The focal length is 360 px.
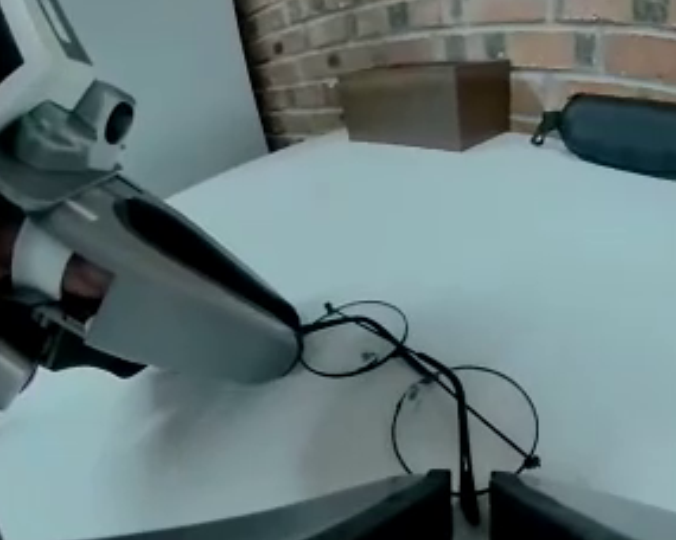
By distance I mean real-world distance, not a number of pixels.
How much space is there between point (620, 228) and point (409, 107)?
0.972 feet

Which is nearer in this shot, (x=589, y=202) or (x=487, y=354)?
(x=487, y=354)

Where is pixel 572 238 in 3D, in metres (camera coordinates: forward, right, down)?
(0.200, 0.151, -0.024)

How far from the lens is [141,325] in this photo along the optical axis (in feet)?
0.38

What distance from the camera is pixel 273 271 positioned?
26.5cm

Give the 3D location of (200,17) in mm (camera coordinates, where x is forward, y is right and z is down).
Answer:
(678, -305, -497)

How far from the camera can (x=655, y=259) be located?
16.0 centimetres

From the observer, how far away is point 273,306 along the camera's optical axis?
180mm

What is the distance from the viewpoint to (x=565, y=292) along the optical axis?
0.532 feet

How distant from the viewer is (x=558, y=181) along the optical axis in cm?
27.7

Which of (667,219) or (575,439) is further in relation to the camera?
(667,219)

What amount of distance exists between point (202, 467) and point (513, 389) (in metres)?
0.14

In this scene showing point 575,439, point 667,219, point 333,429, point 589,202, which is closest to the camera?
point 575,439

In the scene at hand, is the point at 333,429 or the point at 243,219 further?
the point at 243,219

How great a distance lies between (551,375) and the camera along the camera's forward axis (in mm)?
126

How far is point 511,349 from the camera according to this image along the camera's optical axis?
0.476 feet

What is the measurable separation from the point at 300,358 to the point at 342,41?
0.63 m

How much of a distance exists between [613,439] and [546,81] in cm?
43.8

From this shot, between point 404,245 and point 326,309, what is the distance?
7.5 cm

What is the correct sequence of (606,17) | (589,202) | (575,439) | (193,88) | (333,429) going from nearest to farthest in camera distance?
(575,439)
(333,429)
(589,202)
(606,17)
(193,88)

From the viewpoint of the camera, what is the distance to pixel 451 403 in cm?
13.2

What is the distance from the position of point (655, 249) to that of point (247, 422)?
25.4 centimetres

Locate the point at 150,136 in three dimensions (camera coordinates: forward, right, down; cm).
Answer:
(70.7, -37.6, -25.7)
